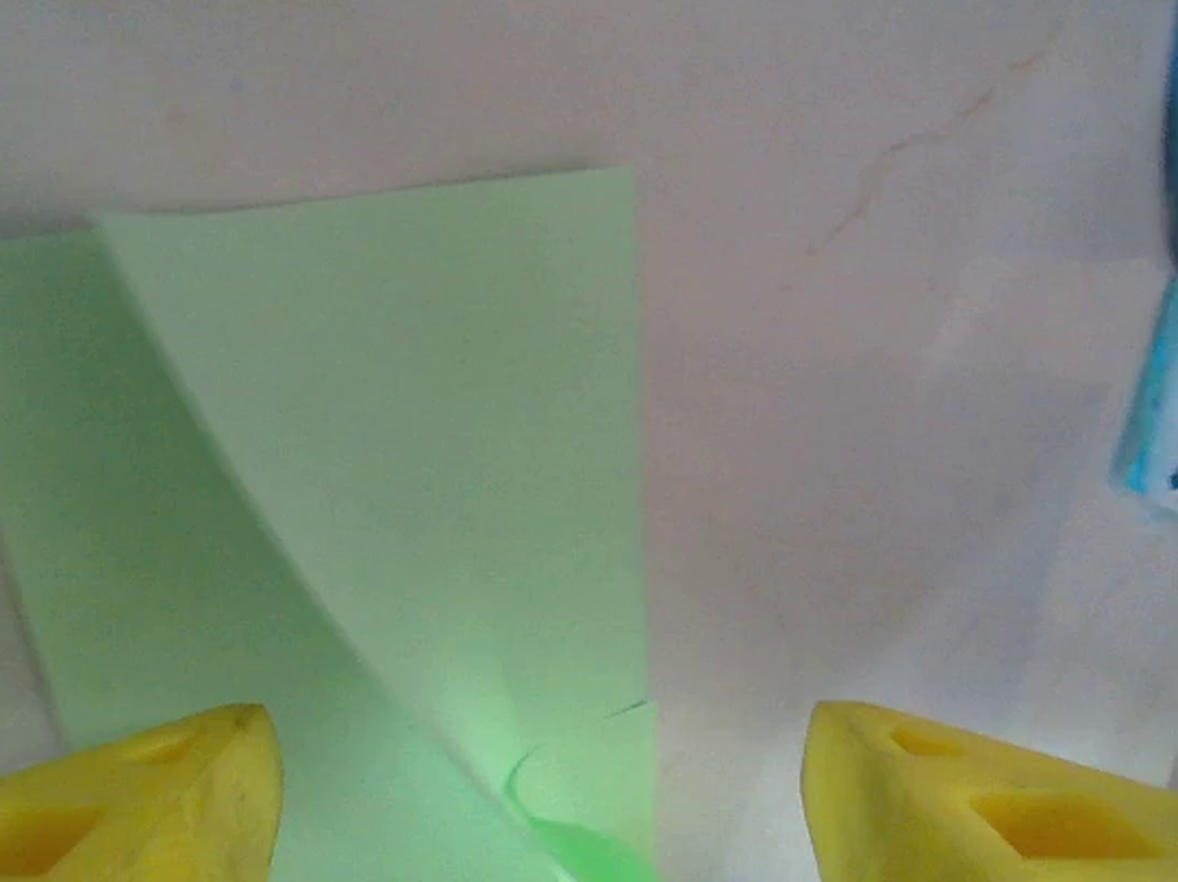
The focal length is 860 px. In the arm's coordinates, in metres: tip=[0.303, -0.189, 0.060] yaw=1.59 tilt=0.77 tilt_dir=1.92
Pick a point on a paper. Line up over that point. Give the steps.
Paper: pixel (407, 461)
Going straight down, the gripper lands at: (340, 620)
Error right in the image ≈ 0.012 m
Error up in the image ≈ 0.022 m
Image right, in the arm's axes = (cos(yaw), sin(yaw)) = (cos(1.59), sin(1.59)) = (-0.019, 1.000)
Image up, in the arm's axes = (-sin(yaw), cos(yaw)) = (-1.000, -0.019)
Move = error right × image right + error up × image up = 0.012 × (-0.019, 1.000) + 0.022 × (-1.000, -0.019) = (-0.022, 0.012) m
New position = tip + move = (0.303, -0.189) + (-0.022, 0.012) = (0.281, -0.177) m
Length of the move = √((-0.022)² + 0.012²) = 0.025 m
Lined up before the move (within 0.02 m)? 0.025 ≥ 0.02, so no
